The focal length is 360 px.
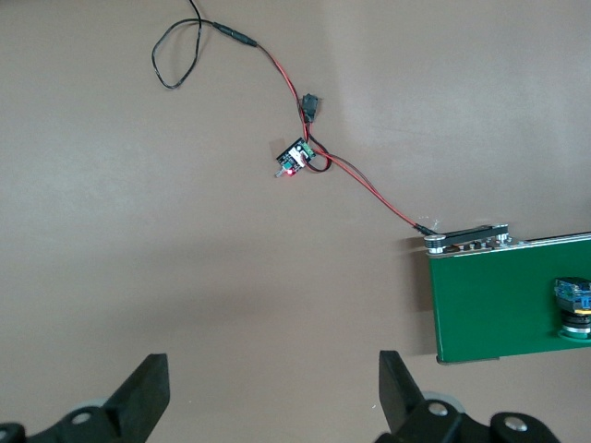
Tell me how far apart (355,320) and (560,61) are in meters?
0.474

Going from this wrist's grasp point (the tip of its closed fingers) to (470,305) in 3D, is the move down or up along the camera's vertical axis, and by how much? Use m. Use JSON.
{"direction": "down", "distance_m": 0.046}

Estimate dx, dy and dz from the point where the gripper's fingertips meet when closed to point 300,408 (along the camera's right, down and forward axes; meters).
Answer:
(0.014, 0.238, 0.419)

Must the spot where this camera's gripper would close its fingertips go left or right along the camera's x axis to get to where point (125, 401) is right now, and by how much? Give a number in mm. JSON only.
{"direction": "left", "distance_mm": 46}

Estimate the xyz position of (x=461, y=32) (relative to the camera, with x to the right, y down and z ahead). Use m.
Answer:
(0.228, -0.270, 0.497)

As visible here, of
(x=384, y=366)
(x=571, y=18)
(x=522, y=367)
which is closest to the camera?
(x=384, y=366)

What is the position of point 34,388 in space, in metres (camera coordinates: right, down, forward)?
(-0.447, 0.276, 0.601)

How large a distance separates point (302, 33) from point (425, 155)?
0.249m

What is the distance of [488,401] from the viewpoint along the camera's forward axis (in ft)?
1.861

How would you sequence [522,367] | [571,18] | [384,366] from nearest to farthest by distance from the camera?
[384,366], [571,18], [522,367]

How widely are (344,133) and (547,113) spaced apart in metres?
0.289

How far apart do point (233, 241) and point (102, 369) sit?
315mm

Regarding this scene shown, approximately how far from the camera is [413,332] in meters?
0.558

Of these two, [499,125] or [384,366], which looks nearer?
[384,366]

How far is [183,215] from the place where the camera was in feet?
1.808

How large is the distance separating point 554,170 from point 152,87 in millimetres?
601

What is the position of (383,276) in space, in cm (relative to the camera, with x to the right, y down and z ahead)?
(13.1, 7.8, 54.9)

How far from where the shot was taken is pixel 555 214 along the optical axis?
1.719ft

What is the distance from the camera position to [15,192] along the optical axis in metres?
0.558

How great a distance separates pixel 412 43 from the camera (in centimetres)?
50.2

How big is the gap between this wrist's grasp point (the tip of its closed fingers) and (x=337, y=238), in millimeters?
389

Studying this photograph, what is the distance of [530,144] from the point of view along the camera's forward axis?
512 millimetres

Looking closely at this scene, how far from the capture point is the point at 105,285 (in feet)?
1.877

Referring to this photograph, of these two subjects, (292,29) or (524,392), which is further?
(524,392)

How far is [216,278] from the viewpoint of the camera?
22.12 inches

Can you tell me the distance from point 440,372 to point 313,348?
20.6 centimetres

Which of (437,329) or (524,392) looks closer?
(437,329)
